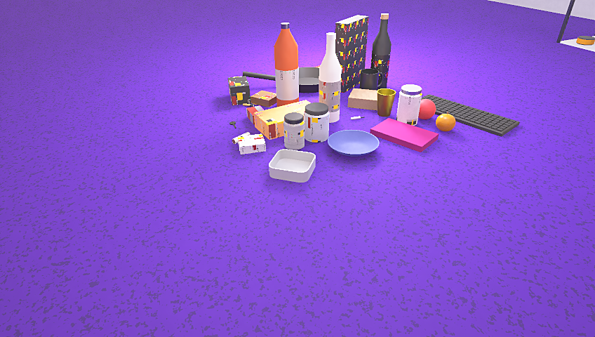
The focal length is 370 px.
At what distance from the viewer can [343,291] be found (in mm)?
722

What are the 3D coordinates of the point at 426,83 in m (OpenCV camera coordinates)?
(0.577, -0.380, 1.670)

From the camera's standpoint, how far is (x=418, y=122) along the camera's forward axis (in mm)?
1337

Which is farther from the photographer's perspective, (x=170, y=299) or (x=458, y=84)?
(x=458, y=84)

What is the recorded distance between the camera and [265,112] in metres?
1.30

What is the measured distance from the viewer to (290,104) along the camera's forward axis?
1353 millimetres

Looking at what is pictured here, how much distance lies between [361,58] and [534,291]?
1.17 meters

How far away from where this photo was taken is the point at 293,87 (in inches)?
55.51

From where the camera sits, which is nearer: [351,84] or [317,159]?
[317,159]

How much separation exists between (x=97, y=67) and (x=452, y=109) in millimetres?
1750

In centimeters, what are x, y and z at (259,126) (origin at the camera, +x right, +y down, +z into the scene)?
(-12.9, -14.6, 128.5)

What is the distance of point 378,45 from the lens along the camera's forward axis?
4.960ft

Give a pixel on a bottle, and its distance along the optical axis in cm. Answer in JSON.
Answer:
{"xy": [286, 67], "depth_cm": 136.2}

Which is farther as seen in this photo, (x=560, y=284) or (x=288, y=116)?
(x=288, y=116)

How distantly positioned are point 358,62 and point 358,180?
0.76 m

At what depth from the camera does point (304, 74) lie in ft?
5.75

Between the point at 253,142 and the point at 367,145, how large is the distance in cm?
36.0

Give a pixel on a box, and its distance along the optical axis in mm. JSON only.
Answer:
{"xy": [363, 99], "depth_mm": 1424}

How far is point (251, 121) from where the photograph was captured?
1361 millimetres
